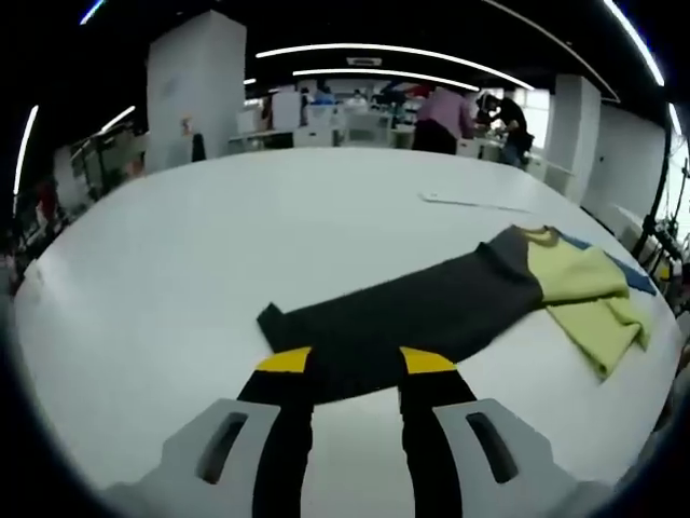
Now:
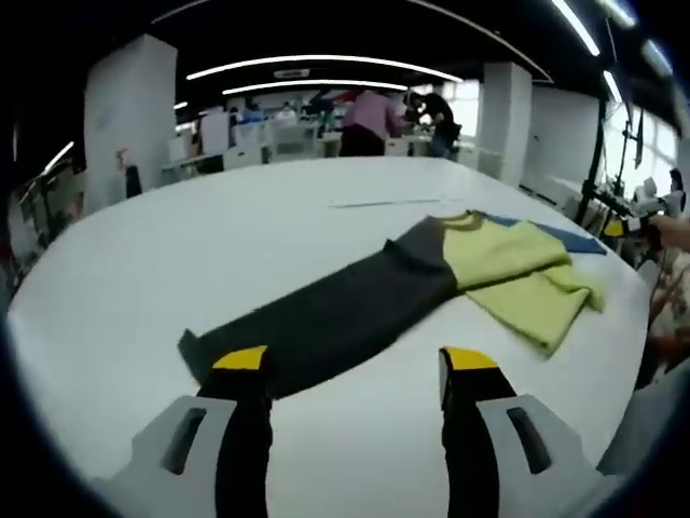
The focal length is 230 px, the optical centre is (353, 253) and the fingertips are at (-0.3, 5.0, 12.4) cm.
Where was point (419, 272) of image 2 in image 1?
[508, 279]
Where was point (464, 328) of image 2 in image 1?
[542, 341]
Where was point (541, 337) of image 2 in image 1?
[602, 361]
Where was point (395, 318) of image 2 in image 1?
[488, 322]
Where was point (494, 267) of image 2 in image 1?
[571, 286]
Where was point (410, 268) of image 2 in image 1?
[500, 274]
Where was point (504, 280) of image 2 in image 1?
[576, 300]
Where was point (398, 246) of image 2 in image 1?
[491, 250]
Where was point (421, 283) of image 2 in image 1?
[509, 290]
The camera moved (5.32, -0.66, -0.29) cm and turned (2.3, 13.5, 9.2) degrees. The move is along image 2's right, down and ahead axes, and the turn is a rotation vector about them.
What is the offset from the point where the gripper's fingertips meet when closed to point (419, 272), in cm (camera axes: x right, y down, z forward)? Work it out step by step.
Same point in image 1: (508, 279)
Lens distortion: too large to triangulate
Estimated depth ≈ 26.5 cm
Right of the camera ≈ 7.9 cm
Down from the camera ≈ 2.2 cm
Offset = (right, down, depth) - fingertips = (7.9, 2.2, 26.5) - (-0.3, 5.0, 12.4) = (8.2, -2.8, 14.1) cm
Between the fingers? no
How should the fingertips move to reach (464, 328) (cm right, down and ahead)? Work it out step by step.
Same point in image 1: (542, 341)
Lens distortion: too large to triangulate
Estimated depth ≈ 20.4 cm
Right of the camera ≈ 11.1 cm
Down from the camera ≈ 7.6 cm
Offset = (right, down, depth) - fingertips = (11.1, 7.6, 20.4) - (-0.3, 5.0, 12.4) = (11.4, 2.6, 8.0) cm
Between the fingers? no
